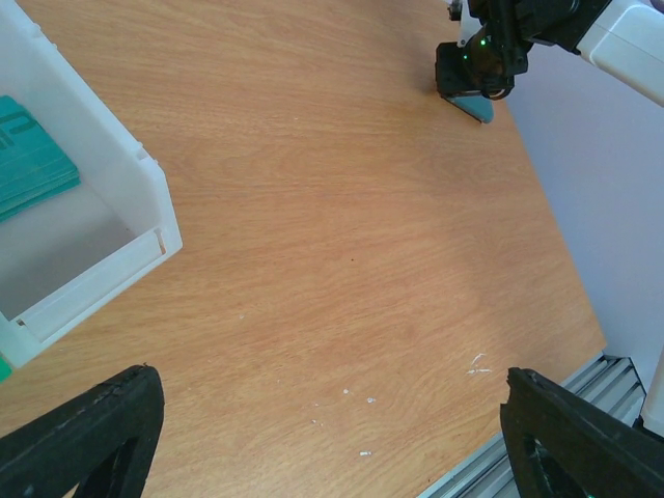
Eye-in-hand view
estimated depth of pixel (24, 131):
0.274 m
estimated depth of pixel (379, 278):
0.436 m
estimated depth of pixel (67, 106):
0.249 m
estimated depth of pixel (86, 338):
0.266 m
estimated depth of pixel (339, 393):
0.362 m
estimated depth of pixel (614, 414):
0.631 m
